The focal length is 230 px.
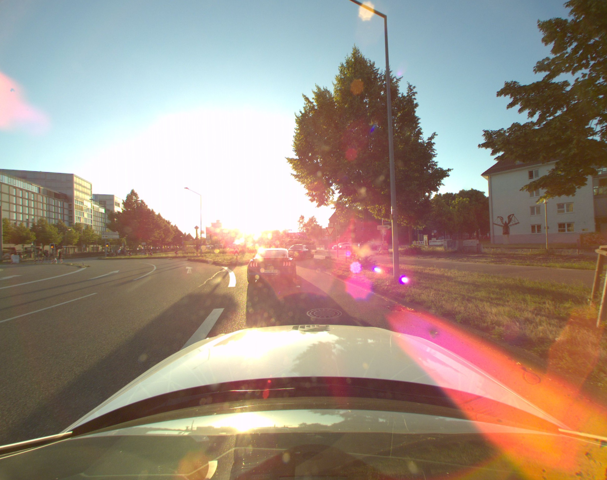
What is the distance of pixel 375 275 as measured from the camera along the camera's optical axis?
30.7 feet

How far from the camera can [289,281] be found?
8.66m

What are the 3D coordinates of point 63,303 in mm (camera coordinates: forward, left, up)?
(6187, 6652, -1745)

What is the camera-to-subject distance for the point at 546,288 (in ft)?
19.6

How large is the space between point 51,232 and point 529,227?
107m

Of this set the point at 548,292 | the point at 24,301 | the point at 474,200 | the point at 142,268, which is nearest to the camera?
the point at 548,292

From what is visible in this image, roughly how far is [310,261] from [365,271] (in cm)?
863

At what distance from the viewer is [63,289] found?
844 cm

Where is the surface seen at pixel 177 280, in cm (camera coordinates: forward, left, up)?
(1006, 578, -182)

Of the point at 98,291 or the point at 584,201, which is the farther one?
the point at 584,201

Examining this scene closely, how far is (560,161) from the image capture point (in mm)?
3766

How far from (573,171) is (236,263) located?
17203mm

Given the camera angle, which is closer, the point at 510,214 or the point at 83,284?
the point at 83,284

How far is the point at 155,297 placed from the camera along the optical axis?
6.91m

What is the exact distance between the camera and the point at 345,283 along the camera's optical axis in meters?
8.71

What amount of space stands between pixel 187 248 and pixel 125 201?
54.2ft

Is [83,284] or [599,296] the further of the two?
[83,284]

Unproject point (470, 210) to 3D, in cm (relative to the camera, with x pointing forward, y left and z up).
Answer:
(6759, -4837, 818)

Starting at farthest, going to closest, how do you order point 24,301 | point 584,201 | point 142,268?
point 584,201 > point 142,268 > point 24,301

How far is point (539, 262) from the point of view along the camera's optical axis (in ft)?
38.8

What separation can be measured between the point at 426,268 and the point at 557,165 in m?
7.94

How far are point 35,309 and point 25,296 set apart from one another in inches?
105

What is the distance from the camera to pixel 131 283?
9.56 meters
